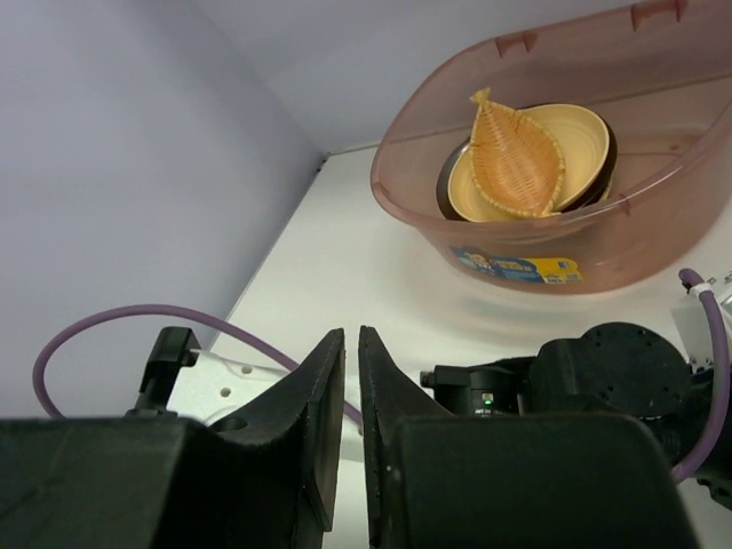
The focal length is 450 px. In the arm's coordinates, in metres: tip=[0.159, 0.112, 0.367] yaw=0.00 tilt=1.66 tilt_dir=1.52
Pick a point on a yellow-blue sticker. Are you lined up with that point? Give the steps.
Yellow-blue sticker: pixel (522, 269)
Going straight down, the gripper lands: below the picture
Gap right in the picture ≈ 0.028 m
Gap up in the picture ≈ 0.255 m
Picture right, in the arm's axes = (cos(yaw), sin(yaw)) = (cos(0.00), sin(0.00)) = (1.000, 0.000)
Picture up, in the arm's axes = (-sin(yaw), cos(yaw)) = (0.000, 1.000)
Move = gap right · picture right + gap up · picture up = 0.028 · (1.000, 0.000) + 0.255 · (0.000, 1.000) = (0.028, 0.255) m
Target = tip + move = (0.159, 0.112) + (0.028, 0.255) = (0.187, 0.367) m
Distance to move = √(0.028² + 0.255²) = 0.257 m
Lined up (within 0.02 m)? 0.257 ≥ 0.02, so no
